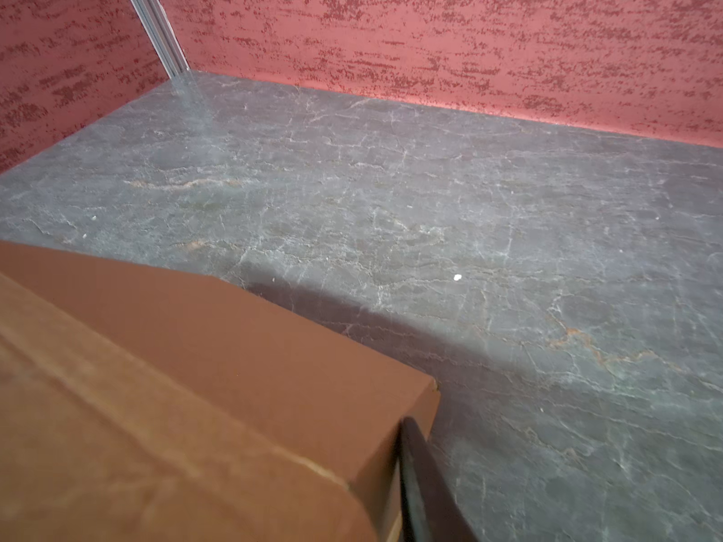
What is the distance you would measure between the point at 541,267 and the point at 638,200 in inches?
5.64

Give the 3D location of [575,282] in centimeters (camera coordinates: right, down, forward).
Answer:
(18.4, 0.9, 26.0)

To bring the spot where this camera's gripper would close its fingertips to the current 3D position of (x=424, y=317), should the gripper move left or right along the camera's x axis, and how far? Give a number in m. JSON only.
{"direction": "right", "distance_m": 0.052}

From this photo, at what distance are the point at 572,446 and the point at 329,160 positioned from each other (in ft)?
1.188

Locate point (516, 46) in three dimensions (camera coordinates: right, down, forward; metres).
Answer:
(0.200, -0.272, 0.382)

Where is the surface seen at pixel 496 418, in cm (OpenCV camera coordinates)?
(9.1, 9.3, 20.6)

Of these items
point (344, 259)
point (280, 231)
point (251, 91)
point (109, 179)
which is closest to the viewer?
point (344, 259)

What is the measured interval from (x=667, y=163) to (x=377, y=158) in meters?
0.327

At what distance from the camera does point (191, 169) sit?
419 millimetres

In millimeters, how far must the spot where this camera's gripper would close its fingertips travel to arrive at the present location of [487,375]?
158

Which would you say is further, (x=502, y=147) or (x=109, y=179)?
(x=109, y=179)

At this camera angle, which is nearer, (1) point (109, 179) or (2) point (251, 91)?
(1) point (109, 179)

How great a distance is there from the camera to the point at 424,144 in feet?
1.315

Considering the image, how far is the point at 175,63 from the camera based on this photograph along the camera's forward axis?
0.657 metres

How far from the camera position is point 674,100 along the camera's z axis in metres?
0.351

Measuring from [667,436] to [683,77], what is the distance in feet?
1.236

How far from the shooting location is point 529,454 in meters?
0.193

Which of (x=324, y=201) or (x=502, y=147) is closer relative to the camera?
(x=324, y=201)

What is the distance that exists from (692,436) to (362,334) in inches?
8.68

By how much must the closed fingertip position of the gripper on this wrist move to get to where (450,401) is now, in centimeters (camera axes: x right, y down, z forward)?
(6.2, 3.7, 12.0)

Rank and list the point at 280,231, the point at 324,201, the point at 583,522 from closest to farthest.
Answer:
the point at 583,522
the point at 280,231
the point at 324,201

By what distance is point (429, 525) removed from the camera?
2.33 inches

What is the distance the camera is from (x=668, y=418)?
196 millimetres

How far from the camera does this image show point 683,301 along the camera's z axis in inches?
9.45

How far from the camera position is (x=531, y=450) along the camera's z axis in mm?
193

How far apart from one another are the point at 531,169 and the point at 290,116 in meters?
0.357

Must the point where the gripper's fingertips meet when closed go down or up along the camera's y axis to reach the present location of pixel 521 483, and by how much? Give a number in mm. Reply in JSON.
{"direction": "down", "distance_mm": 71}
